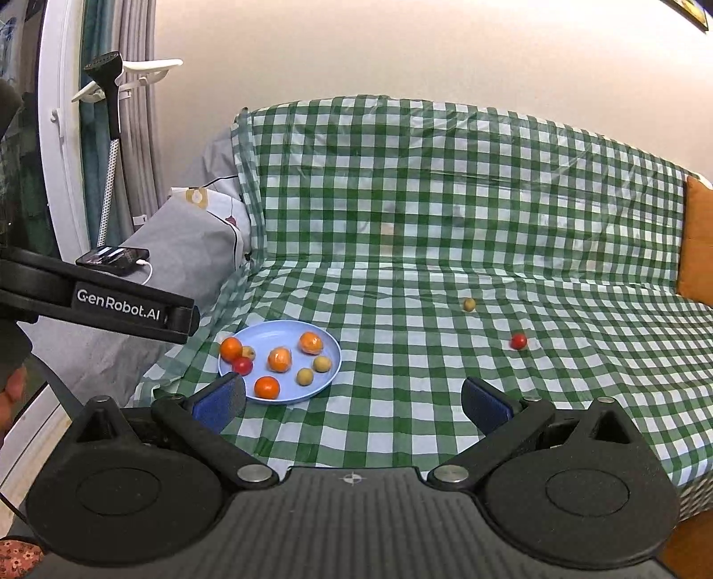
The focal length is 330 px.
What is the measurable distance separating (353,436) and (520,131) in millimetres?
827

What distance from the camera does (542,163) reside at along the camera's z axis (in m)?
0.738

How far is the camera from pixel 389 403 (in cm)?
46.1

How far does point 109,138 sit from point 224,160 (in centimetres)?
40.3

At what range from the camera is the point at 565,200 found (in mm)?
755

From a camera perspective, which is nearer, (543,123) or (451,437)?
(451,437)

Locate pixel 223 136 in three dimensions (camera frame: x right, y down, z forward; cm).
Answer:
(-36.5, -44.3, 78.7)

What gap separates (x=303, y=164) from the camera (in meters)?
0.797

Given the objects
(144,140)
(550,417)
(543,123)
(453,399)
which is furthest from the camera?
(144,140)

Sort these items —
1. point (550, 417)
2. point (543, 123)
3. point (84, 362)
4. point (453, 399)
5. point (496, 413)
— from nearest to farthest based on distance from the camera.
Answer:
point (550, 417) → point (496, 413) → point (84, 362) → point (453, 399) → point (543, 123)

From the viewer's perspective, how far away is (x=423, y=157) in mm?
769

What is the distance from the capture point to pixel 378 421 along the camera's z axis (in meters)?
0.431

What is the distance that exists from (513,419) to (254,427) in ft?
1.328

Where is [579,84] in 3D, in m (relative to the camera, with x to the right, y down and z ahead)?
(0.716, -0.683, 0.712)

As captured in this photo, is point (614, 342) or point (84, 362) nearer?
point (84, 362)

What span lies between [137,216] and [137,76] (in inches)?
18.81

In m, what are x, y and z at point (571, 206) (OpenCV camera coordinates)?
(0.603, -0.252, 0.756)

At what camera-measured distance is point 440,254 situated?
83.5 centimetres

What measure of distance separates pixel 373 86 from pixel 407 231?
18.14 inches

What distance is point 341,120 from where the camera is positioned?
76.1cm

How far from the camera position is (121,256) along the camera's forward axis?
0.467m

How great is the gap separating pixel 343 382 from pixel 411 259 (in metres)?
0.443

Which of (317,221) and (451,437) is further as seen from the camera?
(317,221)
